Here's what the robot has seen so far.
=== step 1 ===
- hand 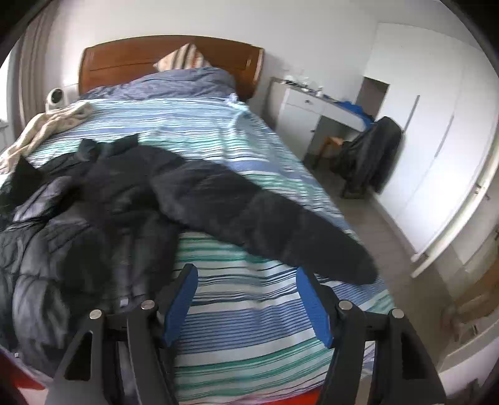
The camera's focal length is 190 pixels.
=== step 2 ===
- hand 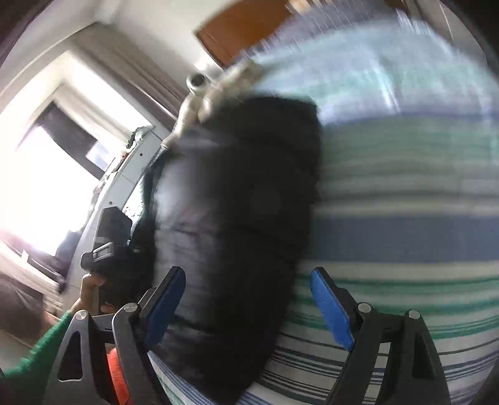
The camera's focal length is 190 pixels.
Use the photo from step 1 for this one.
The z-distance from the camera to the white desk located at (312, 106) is 143 centimeters.
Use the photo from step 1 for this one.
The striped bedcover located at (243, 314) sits 22 centimeters from the camera.
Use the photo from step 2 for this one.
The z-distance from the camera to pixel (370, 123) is 23 centimeters.
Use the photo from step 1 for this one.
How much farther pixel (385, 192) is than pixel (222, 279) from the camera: 129 centimeters.
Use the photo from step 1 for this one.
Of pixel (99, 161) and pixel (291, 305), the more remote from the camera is pixel (99, 161).
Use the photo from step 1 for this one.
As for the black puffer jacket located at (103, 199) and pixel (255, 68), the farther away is pixel (255, 68).
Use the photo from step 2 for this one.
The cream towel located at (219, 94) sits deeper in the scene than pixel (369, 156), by 46 centimeters.
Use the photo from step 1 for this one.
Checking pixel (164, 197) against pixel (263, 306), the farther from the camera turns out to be pixel (164, 197).
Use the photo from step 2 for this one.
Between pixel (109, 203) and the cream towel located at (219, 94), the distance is 162 centimeters.
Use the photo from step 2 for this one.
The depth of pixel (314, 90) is 39 centimeters.
